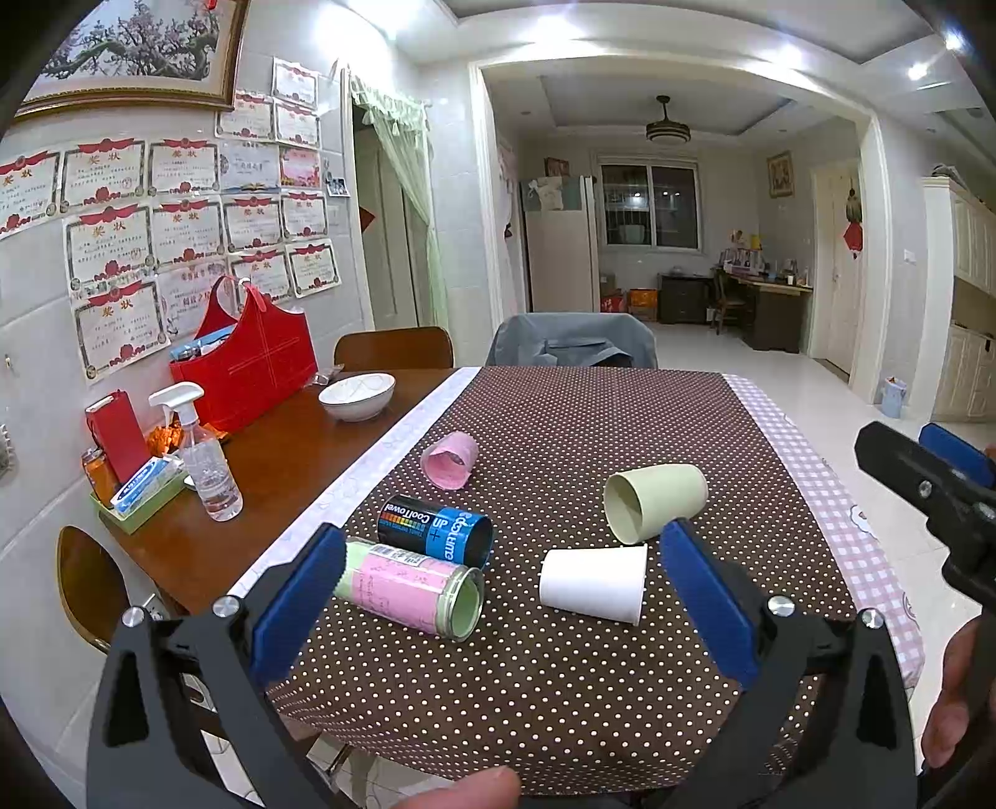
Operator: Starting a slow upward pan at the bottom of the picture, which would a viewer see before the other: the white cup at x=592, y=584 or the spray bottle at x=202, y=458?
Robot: the white cup
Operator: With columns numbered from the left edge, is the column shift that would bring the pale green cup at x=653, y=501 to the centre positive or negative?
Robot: negative
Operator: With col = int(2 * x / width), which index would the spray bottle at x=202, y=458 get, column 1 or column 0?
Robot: column 0
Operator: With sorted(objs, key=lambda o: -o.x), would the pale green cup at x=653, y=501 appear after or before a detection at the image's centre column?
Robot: before
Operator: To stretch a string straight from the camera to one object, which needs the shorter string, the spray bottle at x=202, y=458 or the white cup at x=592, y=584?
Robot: the white cup
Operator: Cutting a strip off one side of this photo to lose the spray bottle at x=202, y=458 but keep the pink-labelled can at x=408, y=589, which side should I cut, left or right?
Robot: left
